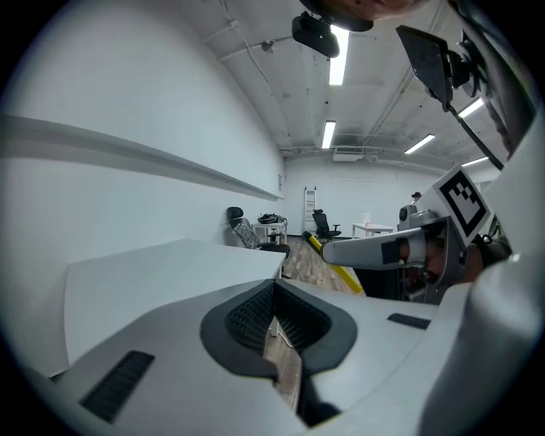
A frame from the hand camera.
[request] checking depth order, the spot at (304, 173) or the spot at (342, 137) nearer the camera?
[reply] spot at (342, 137)
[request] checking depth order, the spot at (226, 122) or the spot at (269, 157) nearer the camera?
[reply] spot at (226, 122)
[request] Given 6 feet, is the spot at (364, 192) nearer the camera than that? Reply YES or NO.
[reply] NO
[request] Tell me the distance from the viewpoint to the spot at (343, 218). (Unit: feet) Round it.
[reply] 13
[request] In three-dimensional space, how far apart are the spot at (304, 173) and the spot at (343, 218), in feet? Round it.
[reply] 7
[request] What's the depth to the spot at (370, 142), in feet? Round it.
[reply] 11
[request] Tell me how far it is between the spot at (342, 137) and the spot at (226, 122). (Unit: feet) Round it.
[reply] 12
